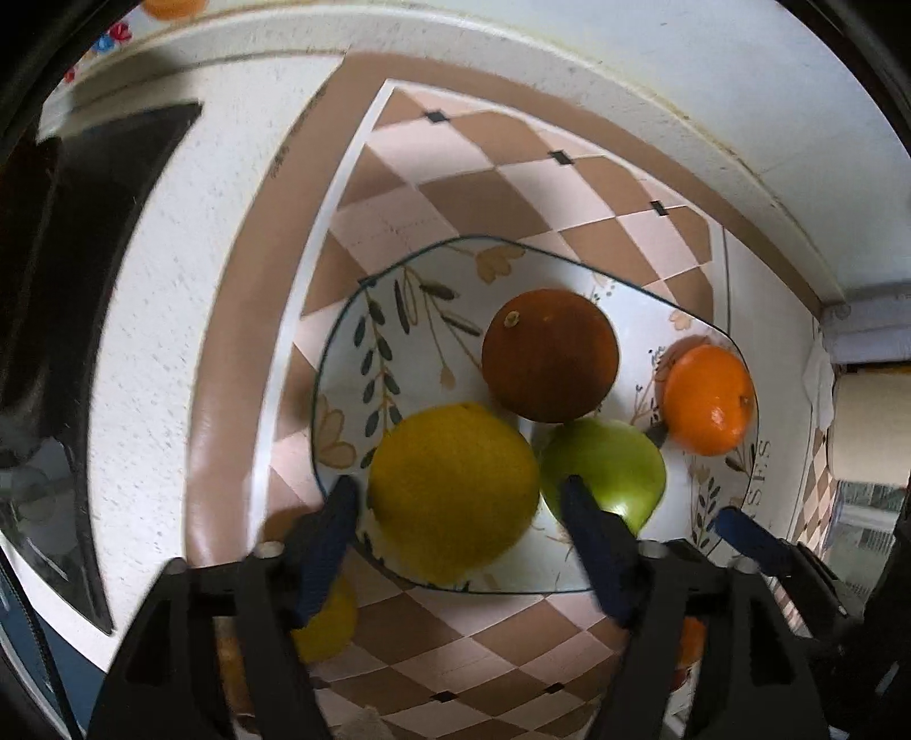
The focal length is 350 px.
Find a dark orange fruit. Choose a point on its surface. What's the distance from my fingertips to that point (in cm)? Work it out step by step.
Where the fingertips would meet: pixel (457, 477), depth ≈ 13.1 cm
Dark orange fruit: pixel (549, 355), depth ≈ 11.8 cm
Forward = object depth - fingertip depth = 11.8 - 13.1 = -1.3 cm
Right of the fingertips ≈ 3.2 cm
Down from the fingertips ≈ -4.6 cm
Total distance = √(forward² + right² + down²) = √((-1.3)² + 3.2² + (-4.6)²) = 5.8 cm
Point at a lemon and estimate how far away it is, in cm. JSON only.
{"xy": [325, 620], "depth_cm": 11.0}
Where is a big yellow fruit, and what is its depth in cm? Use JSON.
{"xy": [452, 490], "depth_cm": 9.8}
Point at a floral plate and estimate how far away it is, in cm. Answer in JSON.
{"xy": [411, 352], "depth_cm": 15.4}
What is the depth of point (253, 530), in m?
0.146
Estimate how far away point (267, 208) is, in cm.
14.9
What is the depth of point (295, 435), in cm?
15.2
